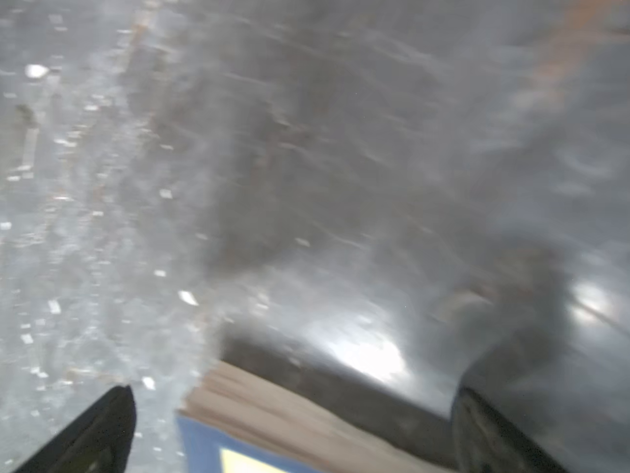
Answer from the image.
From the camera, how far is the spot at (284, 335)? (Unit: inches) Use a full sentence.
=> From the lens, the spot at (284, 335) is about 4.6 inches away.
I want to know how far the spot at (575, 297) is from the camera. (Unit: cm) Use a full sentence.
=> Looking through the camera, the spot at (575, 297) is about 8.6 centimeters away.
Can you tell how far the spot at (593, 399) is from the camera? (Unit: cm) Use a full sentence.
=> Relative to the camera, the spot at (593, 399) sits at a depth of 9.1 centimeters.
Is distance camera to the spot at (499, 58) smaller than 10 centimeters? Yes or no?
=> Yes.
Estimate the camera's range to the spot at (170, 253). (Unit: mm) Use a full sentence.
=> From the viewpoint of this photo, the spot at (170, 253) is 125 millimeters away.
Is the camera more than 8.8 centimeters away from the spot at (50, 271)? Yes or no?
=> Yes.
